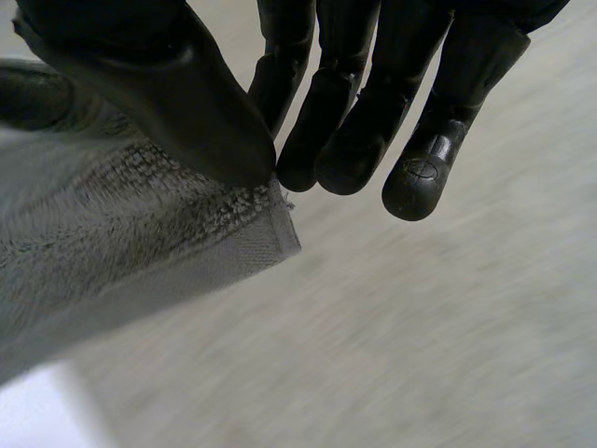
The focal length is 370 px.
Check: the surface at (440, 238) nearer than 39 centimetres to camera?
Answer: No.
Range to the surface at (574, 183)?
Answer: 58.5 centimetres.
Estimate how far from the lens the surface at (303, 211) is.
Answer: 58.4 centimetres.
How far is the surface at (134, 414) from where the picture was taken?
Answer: 51.6 centimetres.
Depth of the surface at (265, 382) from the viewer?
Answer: 52.4 centimetres.
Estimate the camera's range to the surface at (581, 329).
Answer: 53.3 centimetres.
